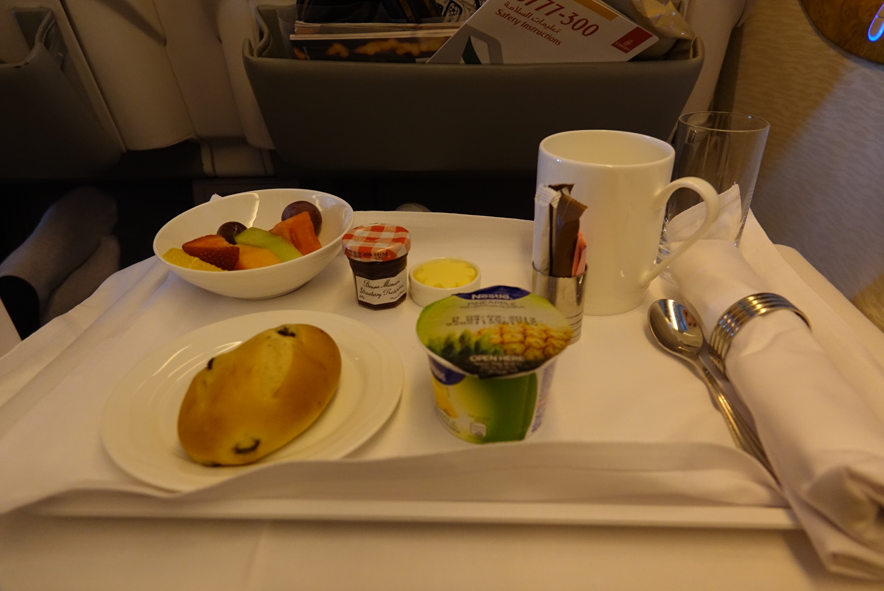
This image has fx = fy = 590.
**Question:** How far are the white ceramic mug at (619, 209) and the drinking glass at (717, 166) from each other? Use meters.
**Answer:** Approximately 0.11 meters.

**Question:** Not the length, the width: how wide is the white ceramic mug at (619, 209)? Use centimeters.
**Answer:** Probably around 8 centimeters.

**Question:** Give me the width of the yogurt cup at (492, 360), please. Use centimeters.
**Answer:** Looks like 7 centimeters.

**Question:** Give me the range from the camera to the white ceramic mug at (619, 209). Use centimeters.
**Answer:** Approximately 31 centimeters.

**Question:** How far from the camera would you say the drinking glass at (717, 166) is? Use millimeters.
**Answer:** The depth is 381 millimeters.

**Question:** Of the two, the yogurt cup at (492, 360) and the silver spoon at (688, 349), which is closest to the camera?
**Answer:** The yogurt cup, by the look of it.

